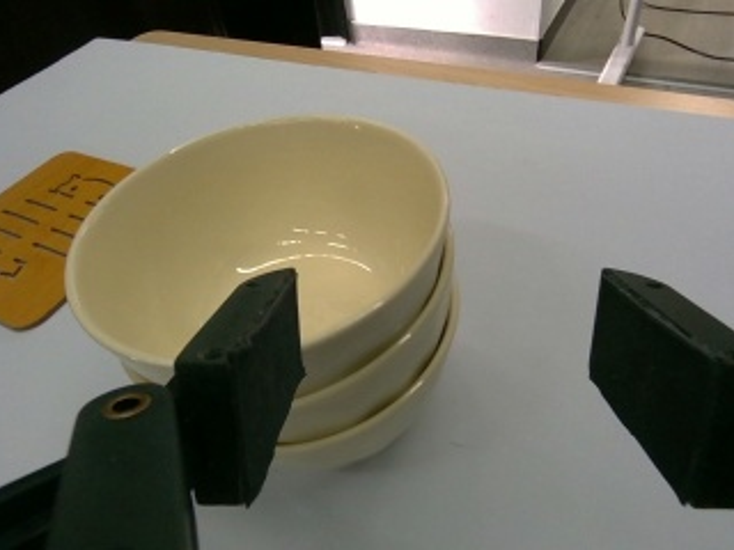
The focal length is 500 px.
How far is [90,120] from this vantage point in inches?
18.40

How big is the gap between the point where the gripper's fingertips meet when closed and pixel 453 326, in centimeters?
6.9

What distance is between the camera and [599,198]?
0.302 metres

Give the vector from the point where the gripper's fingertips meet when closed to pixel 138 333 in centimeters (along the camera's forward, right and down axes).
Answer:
(5.9, -9.2, 1.3)

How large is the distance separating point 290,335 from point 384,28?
2103 millimetres

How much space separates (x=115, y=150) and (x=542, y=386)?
0.381 meters

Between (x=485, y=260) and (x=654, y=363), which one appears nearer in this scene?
(x=654, y=363)

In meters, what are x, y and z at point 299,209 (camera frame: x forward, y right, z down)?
(0.223, -0.029, -0.029)

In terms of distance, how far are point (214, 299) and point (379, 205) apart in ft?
0.260

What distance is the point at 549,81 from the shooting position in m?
0.441

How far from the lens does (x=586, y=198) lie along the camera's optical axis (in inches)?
11.96

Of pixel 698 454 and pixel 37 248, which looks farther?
pixel 37 248

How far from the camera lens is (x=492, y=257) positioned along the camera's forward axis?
11.15 inches

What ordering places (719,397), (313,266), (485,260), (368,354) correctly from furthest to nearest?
1. (485,260)
2. (313,266)
3. (368,354)
4. (719,397)

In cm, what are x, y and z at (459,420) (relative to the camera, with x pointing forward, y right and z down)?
(22.2, 4.2, 6.6)

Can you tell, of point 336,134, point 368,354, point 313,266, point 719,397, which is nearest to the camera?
point 719,397

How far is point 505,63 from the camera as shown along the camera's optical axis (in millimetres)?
1772

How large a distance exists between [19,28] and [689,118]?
4.484ft

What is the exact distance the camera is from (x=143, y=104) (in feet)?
1.553

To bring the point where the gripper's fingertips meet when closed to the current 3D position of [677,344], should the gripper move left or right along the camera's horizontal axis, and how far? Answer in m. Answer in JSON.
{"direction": "right", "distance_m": 0.029}

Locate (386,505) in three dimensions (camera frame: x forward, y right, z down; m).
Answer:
(0.204, 0.008, 0.094)

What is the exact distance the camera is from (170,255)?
0.662ft

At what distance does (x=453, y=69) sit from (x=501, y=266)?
0.279 m

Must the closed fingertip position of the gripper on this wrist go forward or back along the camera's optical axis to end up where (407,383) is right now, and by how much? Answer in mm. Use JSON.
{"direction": "forward", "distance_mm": 52}

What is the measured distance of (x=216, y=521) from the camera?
0.693 feet

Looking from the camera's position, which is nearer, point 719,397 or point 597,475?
point 719,397

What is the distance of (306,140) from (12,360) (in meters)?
0.212
